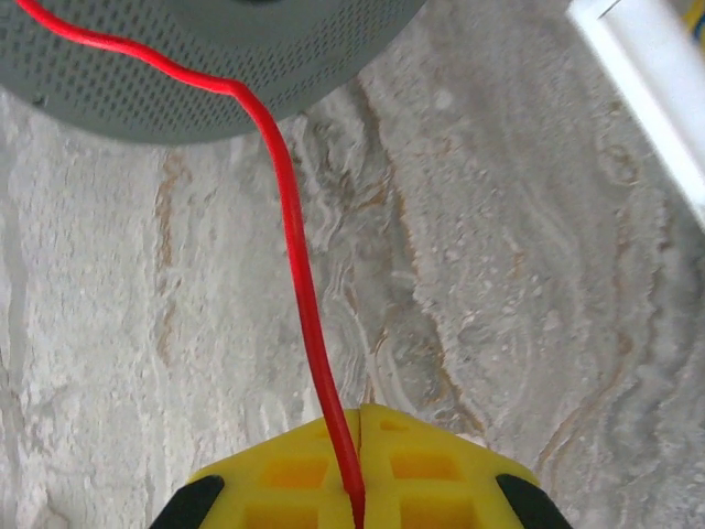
The depth of pixel [342, 151] is 23 cm.
In this photo, of the white tray at [644, 77] and pixel [643, 155], the one closer to the camera is the white tray at [644, 77].
Looking through the camera, the marbled table at [496, 276] is about 21 cm away.
Relative to the camera, pixel [470, 226] is deeper than pixel [45, 65] by 9 cm.
Pixel [23, 248] appears at a camera distance of 25 cm.
Pixel [42, 216] lies at roughly 25 cm from the camera.
Relative to the camera, pixel [64, 155] sits at a depth of 26 cm.
